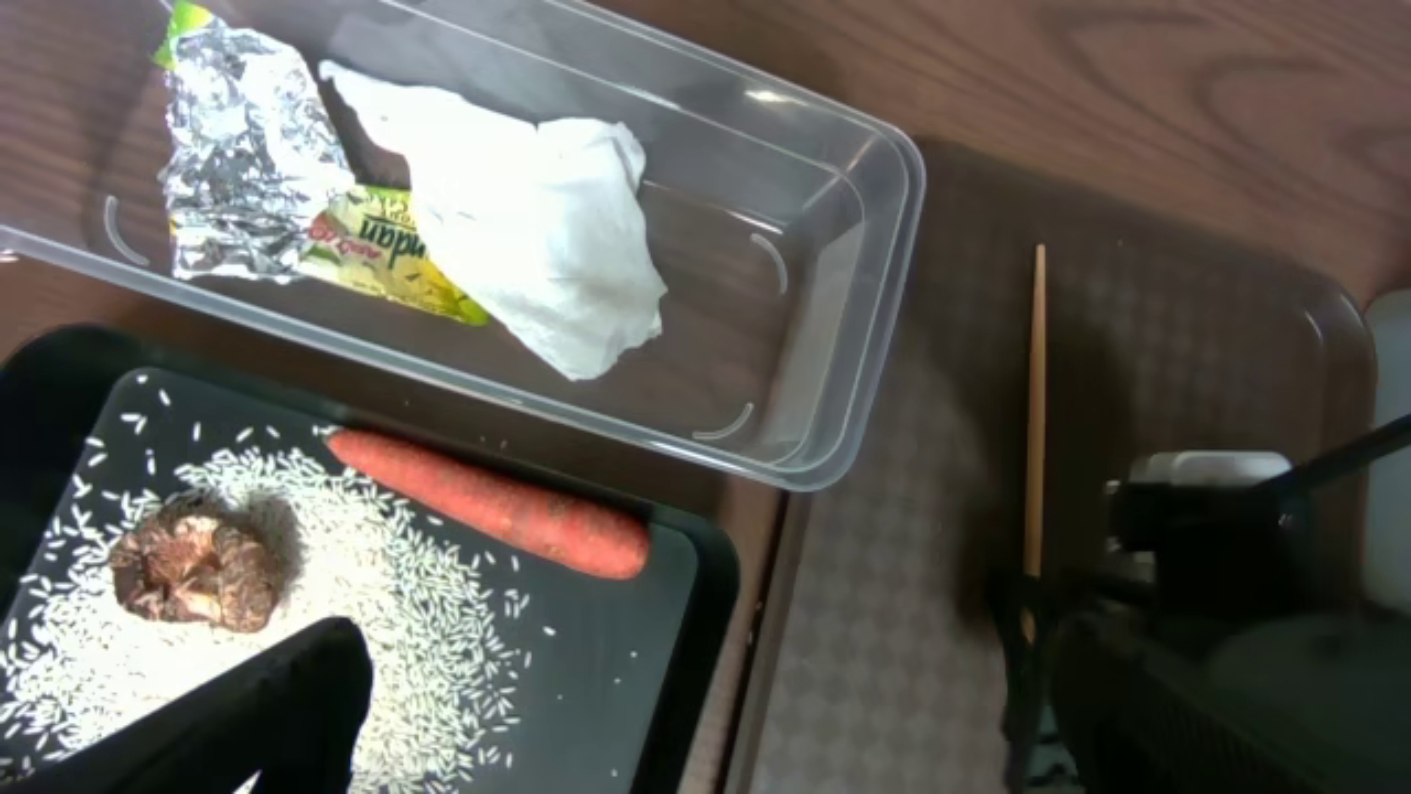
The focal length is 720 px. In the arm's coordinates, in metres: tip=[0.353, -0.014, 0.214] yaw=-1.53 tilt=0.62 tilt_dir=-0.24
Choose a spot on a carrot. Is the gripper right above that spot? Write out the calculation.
Carrot: pixel (541, 519)
Going straight down, the gripper lands at: (609, 545)
Error right in the picture ~ -0.028 m
Error up in the picture ~ 0.009 m
Picture right, in the arm's axes = (cos(yaw), sin(yaw)) = (cos(-1.53), sin(-1.53)) = (0.041, -0.999)
Picture up, in the arm's axes = (-sin(yaw), cos(yaw)) = (0.999, 0.041)
Move = error right * picture right + error up * picture up = -0.028 * (0.041, -0.999) + 0.009 * (0.999, 0.041) = (0.008, 0.028) m
Target = tip + move = (0.353, -0.014) + (0.008, 0.028) = (0.361, 0.014) m
Length of the move = sqrt(0.008**2 + 0.028**2) = 0.029 m
Lined up (within 0.02 m)? 0.029 >= 0.02, so no
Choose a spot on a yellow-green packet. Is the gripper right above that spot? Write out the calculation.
Yellow-green packet: pixel (364, 254)
Going straight down, the gripper lands at: (609, 545)
Error right in the picture ~ -0.102 m
Error up in the picture ~ 0.114 m
Picture right, in the arm's axes = (cos(yaw), sin(yaw)) = (cos(-1.53), sin(-1.53)) = (0.041, -0.999)
Picture up, in the arm's axes = (-sin(yaw), cos(yaw)) = (0.999, 0.041)
Move = error right * picture right + error up * picture up = -0.102 * (0.041, -0.999) + 0.114 * (0.999, 0.041) = (0.110, 0.107) m
Target = tip + move = (0.353, -0.014) + (0.110, 0.107) = (0.463, 0.093) m
Length of the move = sqrt(0.110**2 + 0.107**2) = 0.153 m
Lined up (within 0.02 m)? 0.153 >= 0.02, so no
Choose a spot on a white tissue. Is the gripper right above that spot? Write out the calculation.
White tissue: pixel (525, 212)
Going straight down, the gripper lands at: (609, 545)
Error right in the picture ~ -0.039 m
Error up in the picture ~ 0.133 m
Picture right, in the arm's axes = (cos(yaw), sin(yaw)) = (cos(-1.53), sin(-1.53)) = (0.041, -0.999)
Picture up, in the arm's axes = (-sin(yaw), cos(yaw)) = (0.999, 0.041)
Move = error right * picture right + error up * picture up = -0.039 * (0.041, -0.999) + 0.133 * (0.999, 0.041) = (0.131, 0.044) m
Target = tip + move = (0.353, -0.014) + (0.131, 0.044) = (0.484, 0.030) m
Length of the move = sqrt(0.131**2 + 0.044**2) = 0.138 m
Lined up (within 0.02 m)? 0.138 >= 0.02, so no
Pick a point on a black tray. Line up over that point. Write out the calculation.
Black tray: pixel (600, 739)
Going straight down, the gripper lands at: (609, 545)
Error right in the picture ~ 0.000 m
Error up in the picture ~ -0.083 m
Picture right, in the arm's axes = (cos(yaw), sin(yaw)) = (cos(-1.53), sin(-1.53)) = (0.041, -0.999)
Picture up, in the arm's axes = (-sin(yaw), cos(yaw)) = (0.999, 0.041)
Move = error right * picture right + error up * picture up = 0.000 * (0.041, -0.999) + (-0.083) * (0.999, 0.041) = (-0.083, -0.003) m
Target = tip + move = (0.353, -0.014) + (-0.083, -0.003) = (0.270, -0.017) m
Length of the move = sqrt((-0.083)**2 + (-0.003)**2) = 0.083 m
Lined up to begin with (within 0.02 m)? 0.083 >= 0.02, so no
